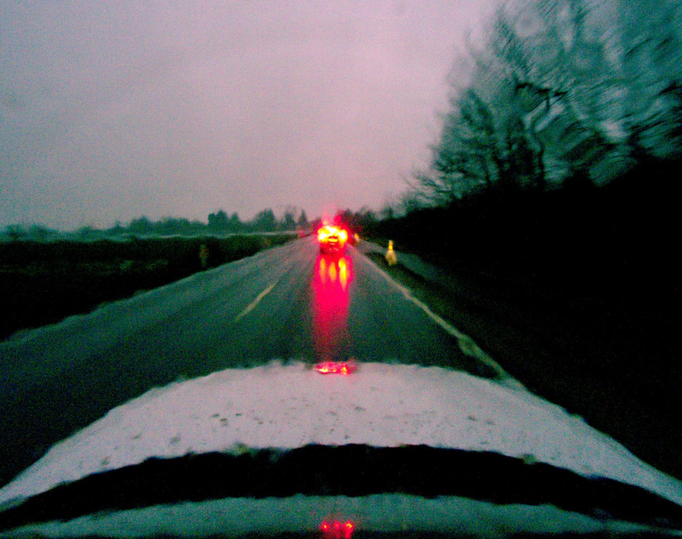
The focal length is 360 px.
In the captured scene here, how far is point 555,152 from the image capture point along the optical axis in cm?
1368

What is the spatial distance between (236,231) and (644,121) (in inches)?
1212

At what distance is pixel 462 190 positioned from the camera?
19.6 m

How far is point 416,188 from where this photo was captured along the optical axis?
31064mm

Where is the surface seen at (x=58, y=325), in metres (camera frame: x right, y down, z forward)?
(-5.19, 1.01, 6.57)

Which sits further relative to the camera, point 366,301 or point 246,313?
point 366,301

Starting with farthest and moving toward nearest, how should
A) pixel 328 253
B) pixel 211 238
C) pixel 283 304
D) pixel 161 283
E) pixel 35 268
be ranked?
pixel 35 268, pixel 211 238, pixel 328 253, pixel 161 283, pixel 283 304

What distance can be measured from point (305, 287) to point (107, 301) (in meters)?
5.17

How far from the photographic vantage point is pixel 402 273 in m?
13.6

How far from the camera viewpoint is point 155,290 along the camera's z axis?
10162 mm

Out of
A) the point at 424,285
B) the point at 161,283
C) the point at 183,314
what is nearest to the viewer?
the point at 183,314

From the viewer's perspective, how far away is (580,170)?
12.3m

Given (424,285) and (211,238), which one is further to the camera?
(211,238)

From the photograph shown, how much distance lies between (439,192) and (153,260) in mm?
27511

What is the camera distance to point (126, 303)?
857 cm

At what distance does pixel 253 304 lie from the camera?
7.47 metres

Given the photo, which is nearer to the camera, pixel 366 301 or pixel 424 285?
pixel 366 301

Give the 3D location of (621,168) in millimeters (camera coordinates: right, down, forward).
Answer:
(7354, -2635, 9455)

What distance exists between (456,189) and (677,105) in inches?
487

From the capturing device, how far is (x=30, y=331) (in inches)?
256

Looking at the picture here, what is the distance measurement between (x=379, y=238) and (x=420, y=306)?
9408 mm

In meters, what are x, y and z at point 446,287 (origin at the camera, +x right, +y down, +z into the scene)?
(3.00, 0.47, 10.43)

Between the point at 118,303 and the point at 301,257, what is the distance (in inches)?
460
